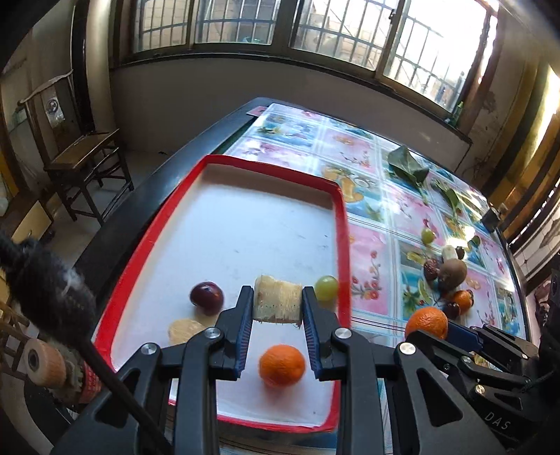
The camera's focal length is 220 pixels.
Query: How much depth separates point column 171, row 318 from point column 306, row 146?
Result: Approximately 0.242m.
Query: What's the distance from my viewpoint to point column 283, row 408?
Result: Approximately 0.136m.
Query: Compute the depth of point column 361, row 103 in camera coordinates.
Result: Approximately 1.009m.
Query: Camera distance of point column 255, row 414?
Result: Approximately 0.129m.
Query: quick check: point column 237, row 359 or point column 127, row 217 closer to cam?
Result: Point column 237, row 359.
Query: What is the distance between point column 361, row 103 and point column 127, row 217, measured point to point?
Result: Approximately 1.276m.
